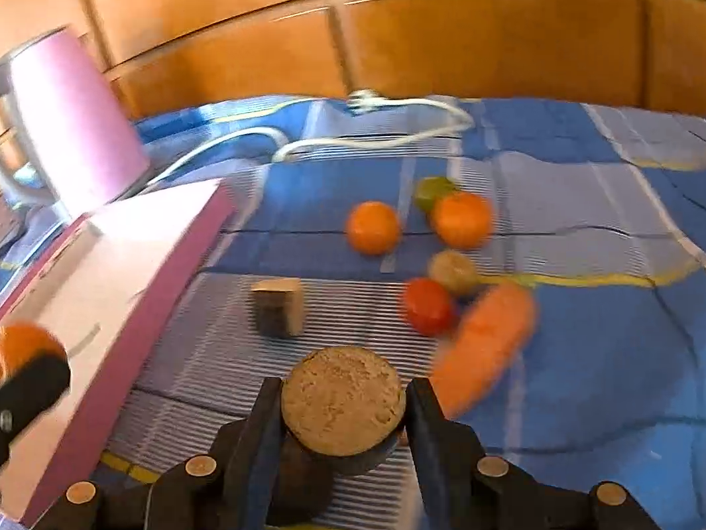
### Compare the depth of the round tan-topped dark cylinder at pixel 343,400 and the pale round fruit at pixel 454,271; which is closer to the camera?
The round tan-topped dark cylinder.

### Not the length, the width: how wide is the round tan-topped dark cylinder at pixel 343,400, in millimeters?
34 mm.

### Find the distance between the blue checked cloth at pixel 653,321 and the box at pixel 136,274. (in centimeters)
36.4 cm.

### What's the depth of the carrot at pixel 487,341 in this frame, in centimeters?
17.0 cm.

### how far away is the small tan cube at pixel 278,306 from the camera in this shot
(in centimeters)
20.8 cm.

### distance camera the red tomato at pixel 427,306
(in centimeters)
19.9 cm.

